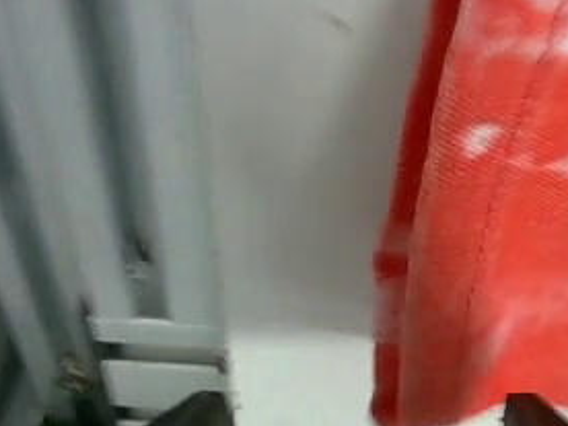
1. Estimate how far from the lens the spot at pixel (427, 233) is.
13.3 cm
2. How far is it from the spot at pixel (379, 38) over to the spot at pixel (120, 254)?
8.9 cm
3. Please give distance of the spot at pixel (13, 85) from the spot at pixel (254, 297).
7.4 cm
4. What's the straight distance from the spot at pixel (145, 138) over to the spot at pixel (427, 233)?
6.4 cm
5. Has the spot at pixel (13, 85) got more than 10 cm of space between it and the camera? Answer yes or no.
yes
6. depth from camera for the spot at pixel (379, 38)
13.1 cm
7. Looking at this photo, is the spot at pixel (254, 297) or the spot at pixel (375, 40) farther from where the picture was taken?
the spot at pixel (254, 297)
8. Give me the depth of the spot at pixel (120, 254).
19.3 cm
